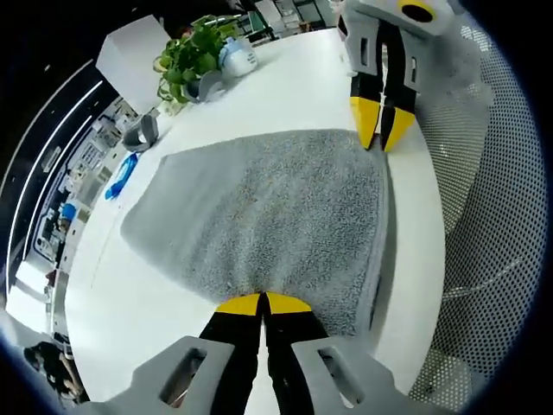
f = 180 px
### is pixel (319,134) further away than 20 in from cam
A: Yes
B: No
B

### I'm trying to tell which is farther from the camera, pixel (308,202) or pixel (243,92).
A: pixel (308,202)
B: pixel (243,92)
B

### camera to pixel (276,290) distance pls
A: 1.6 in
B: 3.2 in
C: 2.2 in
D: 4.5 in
D

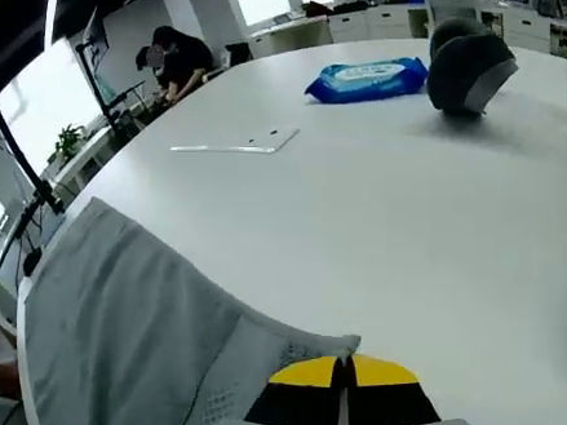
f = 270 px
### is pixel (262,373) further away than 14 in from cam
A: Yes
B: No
B

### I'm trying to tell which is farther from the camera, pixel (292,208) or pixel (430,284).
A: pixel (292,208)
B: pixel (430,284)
A

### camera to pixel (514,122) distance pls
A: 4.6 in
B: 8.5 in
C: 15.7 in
B

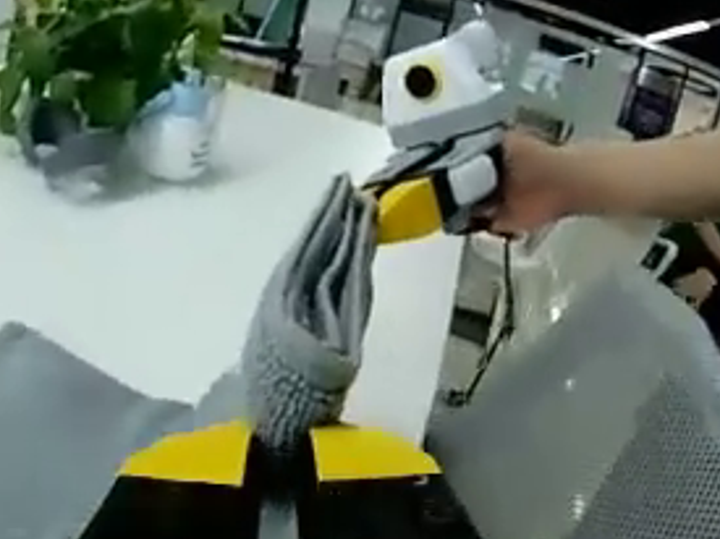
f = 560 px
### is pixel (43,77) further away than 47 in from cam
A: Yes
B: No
B

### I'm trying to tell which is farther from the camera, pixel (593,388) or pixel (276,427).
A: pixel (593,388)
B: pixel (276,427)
A

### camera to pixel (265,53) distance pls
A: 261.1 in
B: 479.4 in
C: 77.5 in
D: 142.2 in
C

